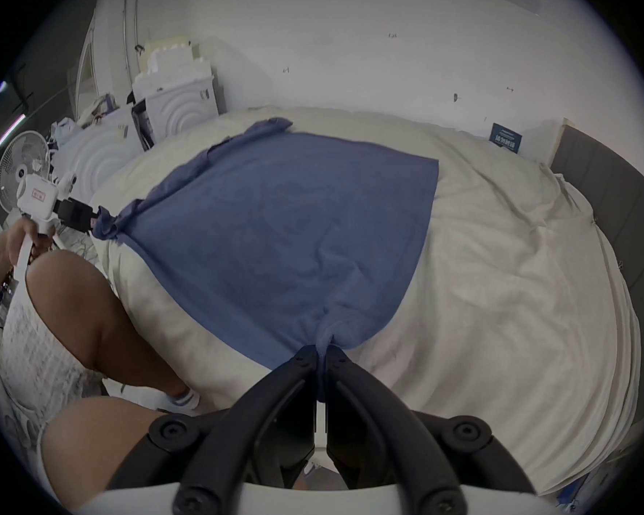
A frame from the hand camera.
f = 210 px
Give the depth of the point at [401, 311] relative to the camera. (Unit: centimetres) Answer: 18.1cm
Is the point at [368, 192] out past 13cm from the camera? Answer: yes
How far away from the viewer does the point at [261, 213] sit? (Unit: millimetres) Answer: 276mm
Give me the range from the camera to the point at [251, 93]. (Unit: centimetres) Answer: 111.9cm
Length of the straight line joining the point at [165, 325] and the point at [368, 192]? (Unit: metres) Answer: 0.320m
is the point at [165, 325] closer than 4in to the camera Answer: no
